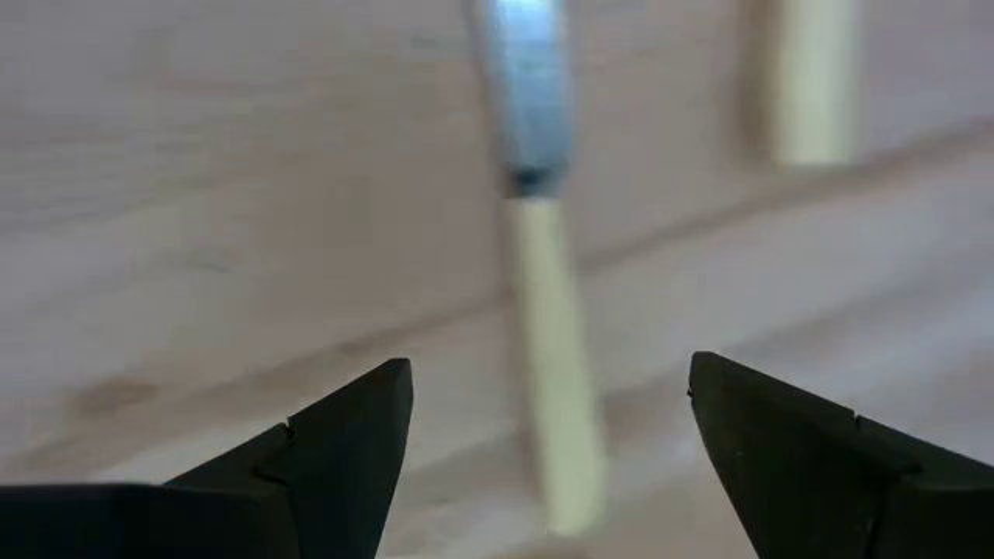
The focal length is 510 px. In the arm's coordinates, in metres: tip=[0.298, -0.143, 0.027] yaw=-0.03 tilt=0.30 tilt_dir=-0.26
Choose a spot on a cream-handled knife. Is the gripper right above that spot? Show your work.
Cream-handled knife: at (547, 365)
Spot straight below the gripper: (510, 318)
Error right in the image ≈ 0.010 m
Error up in the image ≈ -0.016 m
Image right, in the arm's axes = (cos(yaw), sin(yaw)) = (cos(-0.03), sin(-0.03)) = (1.000, -0.030)
Image up, in the arm's axes = (-sin(yaw), cos(yaw)) = (0.030, 1.000)
Move = error right × image right + error up × image up = 0.010 × (1.000, -0.030) + (-0.016) × (0.030, 1.000) = (0.010, -0.016) m
Target = tip + move = (0.298, -0.143) + (0.010, -0.016) = (0.308, -0.159) m
Length of the move = √(0.010² + (-0.016)²) = 0.019 m
Lined up (within 0.02 m)? 0.019 < 0.02, so yes
